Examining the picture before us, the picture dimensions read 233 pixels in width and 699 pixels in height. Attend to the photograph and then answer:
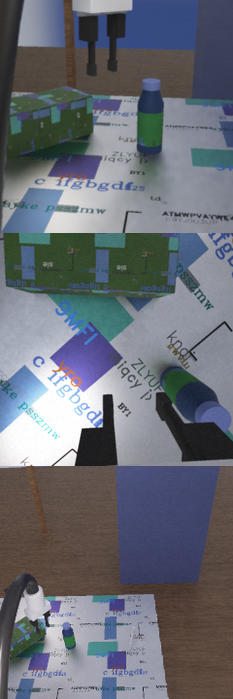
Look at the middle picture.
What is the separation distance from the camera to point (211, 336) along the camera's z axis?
1.038 feet

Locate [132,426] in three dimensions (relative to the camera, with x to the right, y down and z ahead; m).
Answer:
(0.025, 0.124, 0.336)

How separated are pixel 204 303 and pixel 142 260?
136mm

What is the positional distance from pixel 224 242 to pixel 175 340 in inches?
5.98

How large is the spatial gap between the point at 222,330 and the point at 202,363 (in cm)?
5.7

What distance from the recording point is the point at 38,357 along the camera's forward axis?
0.311 m

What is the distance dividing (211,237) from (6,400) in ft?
1.261

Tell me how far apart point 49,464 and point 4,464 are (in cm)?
7.3

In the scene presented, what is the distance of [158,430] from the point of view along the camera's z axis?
33.9cm

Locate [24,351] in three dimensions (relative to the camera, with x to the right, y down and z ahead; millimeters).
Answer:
(-136, 3, 308)

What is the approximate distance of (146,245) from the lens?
0.716 feet

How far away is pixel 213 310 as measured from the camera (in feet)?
1.017

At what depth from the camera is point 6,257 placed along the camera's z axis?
0.702 ft

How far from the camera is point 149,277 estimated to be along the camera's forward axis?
8.81 inches

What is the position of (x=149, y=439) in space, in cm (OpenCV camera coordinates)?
(5.4, 14.7, 34.1)

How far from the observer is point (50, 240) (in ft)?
0.700

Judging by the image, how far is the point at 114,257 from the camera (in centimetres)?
21.9
